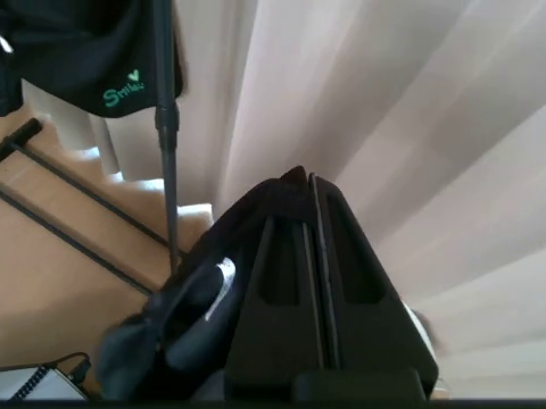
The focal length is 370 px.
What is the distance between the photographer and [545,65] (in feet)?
1.375

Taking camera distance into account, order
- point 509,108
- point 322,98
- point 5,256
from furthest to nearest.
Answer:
point 5,256, point 322,98, point 509,108

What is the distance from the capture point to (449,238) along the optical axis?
2.386ft

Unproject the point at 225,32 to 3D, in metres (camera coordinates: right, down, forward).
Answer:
(-0.088, -0.326, 0.704)

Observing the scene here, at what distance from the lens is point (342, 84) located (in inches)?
24.74

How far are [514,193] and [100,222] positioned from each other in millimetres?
1201

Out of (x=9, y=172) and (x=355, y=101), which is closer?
(x=355, y=101)

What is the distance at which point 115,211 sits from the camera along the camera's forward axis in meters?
1.295

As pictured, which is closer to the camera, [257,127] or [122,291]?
[257,127]

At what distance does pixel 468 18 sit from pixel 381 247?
564 millimetres

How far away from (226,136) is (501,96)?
55.8cm

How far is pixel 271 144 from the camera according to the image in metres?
0.835

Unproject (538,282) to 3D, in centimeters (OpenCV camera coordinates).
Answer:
(49.6, 14.5, 67.8)

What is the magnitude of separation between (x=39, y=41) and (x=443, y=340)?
1153 mm

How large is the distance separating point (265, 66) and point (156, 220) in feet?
2.822

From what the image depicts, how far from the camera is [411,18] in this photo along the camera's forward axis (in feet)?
1.527

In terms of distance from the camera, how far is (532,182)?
536mm

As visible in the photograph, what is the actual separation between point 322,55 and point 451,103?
0.733 feet

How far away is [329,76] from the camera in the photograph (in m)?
0.660

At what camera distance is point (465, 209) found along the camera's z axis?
647mm

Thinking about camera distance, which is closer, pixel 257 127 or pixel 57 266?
pixel 257 127

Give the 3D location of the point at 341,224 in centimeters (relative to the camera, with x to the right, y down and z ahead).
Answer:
(2.1, 0.6, 11.1)

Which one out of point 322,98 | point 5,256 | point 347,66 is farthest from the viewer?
point 5,256
